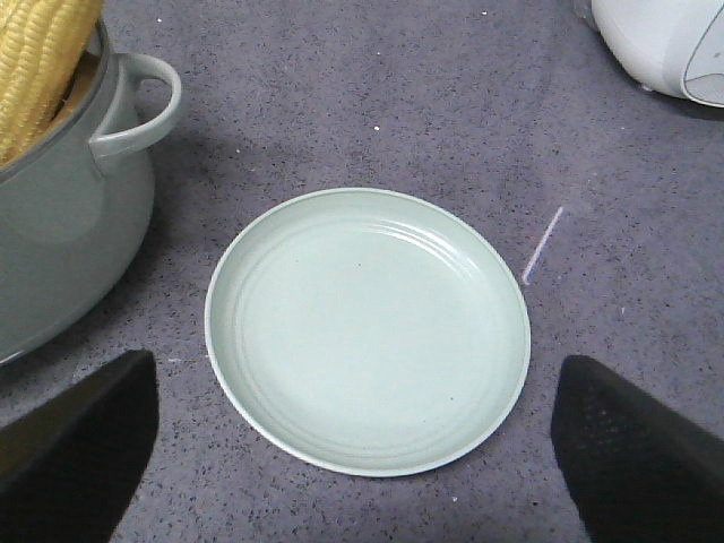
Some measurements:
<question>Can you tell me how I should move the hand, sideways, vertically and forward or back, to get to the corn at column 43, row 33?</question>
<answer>left by 14.9 cm, then up by 7.4 cm, then forward by 18.7 cm</answer>
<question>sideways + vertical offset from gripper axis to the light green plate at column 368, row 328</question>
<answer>right by 0.6 cm, then down by 10.1 cm</answer>
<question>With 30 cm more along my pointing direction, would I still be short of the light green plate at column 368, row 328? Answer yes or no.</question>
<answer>no</answer>
